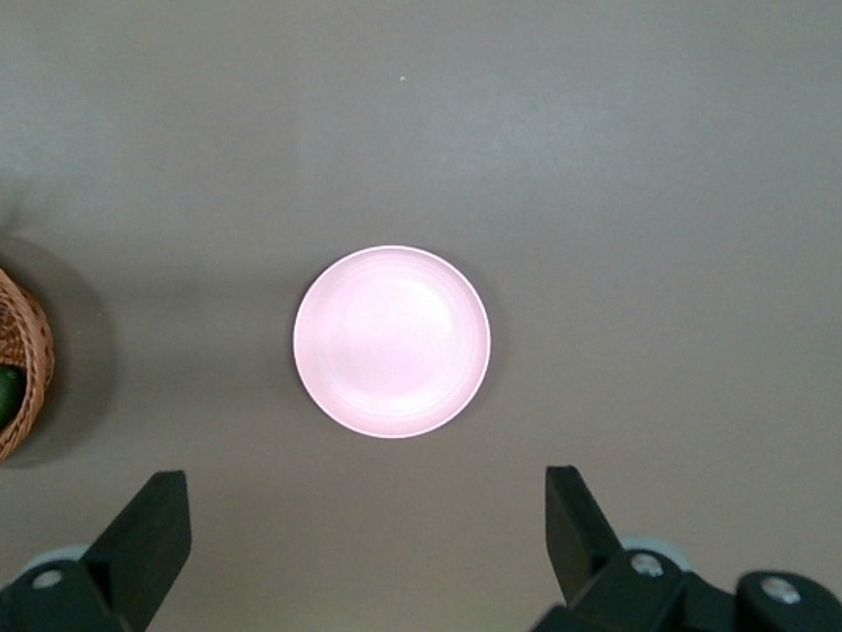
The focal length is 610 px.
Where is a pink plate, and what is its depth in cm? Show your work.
Position in the image: (392, 340)
Endpoints: (293, 342), (490, 342)
Span in pixels = 490 - 293 = 197 px
Actual span ≈ 19.9 cm
Distance from the camera = focal length × actual span / span in pixels = 610 × 19.9 / 197 = 61.6 cm
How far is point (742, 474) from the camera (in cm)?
64.4
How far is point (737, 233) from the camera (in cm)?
61.7
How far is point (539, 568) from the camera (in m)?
0.66
